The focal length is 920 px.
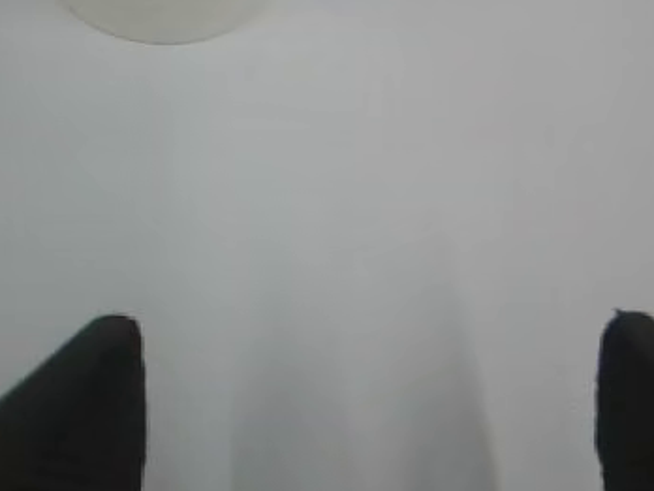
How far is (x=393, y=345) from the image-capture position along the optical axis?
173 mm

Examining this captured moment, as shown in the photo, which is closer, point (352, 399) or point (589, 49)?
point (352, 399)

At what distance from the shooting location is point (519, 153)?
196 mm

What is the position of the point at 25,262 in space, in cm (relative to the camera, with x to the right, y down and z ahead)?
(-5.5, 0.3, 17.4)

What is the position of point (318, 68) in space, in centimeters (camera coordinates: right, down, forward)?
(-0.2, -3.9, 20.2)

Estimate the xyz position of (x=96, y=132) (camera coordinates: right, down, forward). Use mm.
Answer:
(-47, -23, 189)

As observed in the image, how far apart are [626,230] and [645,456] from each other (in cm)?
9.4

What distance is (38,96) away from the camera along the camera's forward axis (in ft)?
0.628

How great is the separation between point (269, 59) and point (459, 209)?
54 mm

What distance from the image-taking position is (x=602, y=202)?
192mm

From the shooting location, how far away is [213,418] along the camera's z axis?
16.3 cm

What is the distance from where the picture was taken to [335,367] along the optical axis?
170 mm

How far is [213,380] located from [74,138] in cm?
5.9

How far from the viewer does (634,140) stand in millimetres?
201

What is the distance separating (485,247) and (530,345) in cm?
2.1

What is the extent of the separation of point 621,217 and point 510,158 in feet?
0.084

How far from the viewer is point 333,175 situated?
0.621 feet

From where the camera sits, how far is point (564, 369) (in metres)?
0.173

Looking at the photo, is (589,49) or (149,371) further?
(589,49)

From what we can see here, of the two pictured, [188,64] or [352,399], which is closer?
[352,399]

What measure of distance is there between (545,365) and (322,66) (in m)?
0.080
